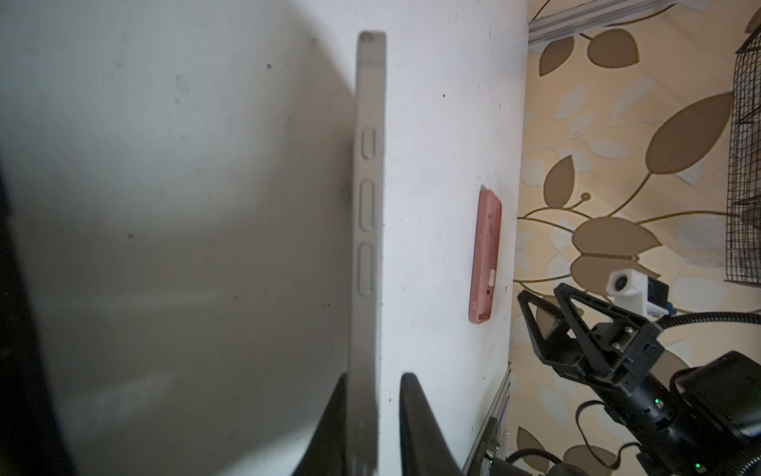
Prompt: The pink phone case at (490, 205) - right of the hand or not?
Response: Yes.

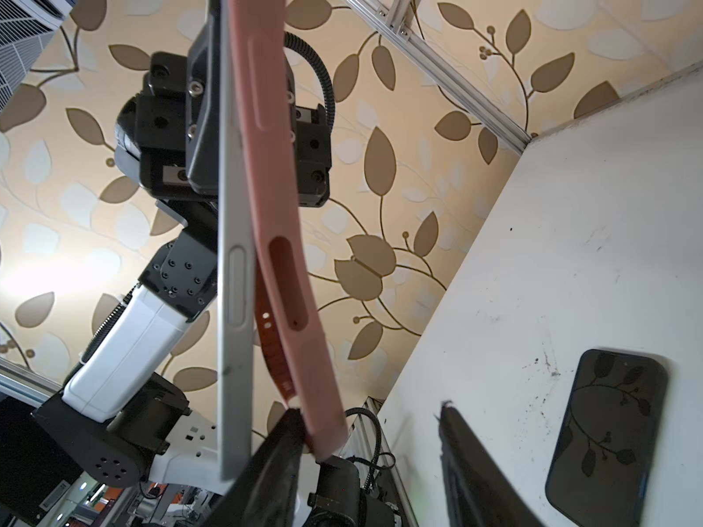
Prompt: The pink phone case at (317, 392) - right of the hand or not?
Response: No.

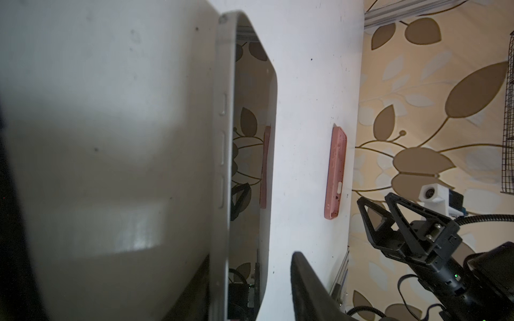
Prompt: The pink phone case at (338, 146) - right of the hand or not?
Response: Yes.

